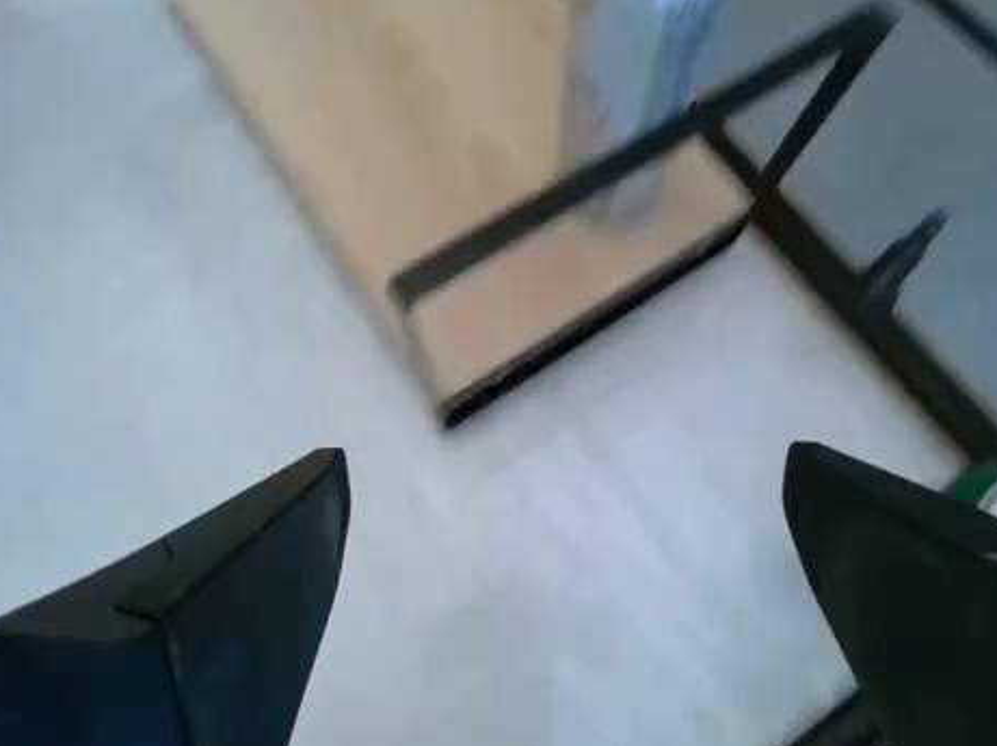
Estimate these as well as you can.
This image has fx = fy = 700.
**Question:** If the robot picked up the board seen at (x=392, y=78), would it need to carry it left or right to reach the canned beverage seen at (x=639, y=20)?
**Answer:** Right.

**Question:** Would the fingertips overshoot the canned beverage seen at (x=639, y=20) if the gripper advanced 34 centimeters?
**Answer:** Yes.

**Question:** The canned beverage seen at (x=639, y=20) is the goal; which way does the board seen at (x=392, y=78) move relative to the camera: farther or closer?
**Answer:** Closer.

